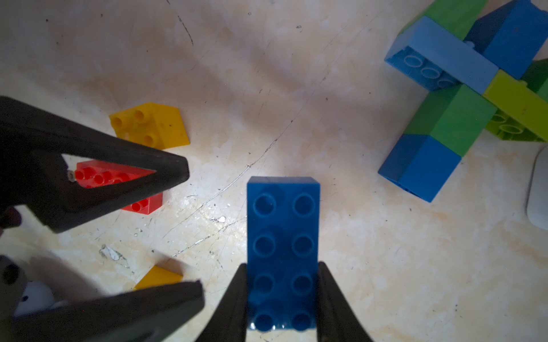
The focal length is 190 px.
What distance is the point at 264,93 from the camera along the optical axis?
16.6 centimetres

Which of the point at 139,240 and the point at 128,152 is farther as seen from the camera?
the point at 139,240

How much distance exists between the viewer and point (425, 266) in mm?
192

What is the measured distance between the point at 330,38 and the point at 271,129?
0.275 ft

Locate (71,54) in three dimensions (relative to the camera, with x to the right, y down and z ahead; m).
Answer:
(-0.174, -0.090, 0.162)

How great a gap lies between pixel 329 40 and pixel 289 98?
5.3 cm

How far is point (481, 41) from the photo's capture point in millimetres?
134

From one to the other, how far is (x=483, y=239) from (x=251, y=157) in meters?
0.24

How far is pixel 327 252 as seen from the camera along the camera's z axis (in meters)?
0.19

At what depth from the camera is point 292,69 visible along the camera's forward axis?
16.2 centimetres

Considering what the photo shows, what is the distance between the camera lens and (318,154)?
17.4cm

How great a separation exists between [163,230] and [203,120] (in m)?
0.11

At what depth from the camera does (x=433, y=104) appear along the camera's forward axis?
15.1cm

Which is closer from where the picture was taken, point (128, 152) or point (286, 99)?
point (128, 152)

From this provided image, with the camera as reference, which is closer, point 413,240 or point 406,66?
point 406,66

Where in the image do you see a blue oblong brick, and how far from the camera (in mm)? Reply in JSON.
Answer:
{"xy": [283, 219], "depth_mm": 81}

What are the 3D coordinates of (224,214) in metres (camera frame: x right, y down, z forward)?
(-0.050, 0.042, 0.185)

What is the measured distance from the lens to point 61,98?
16.9 centimetres
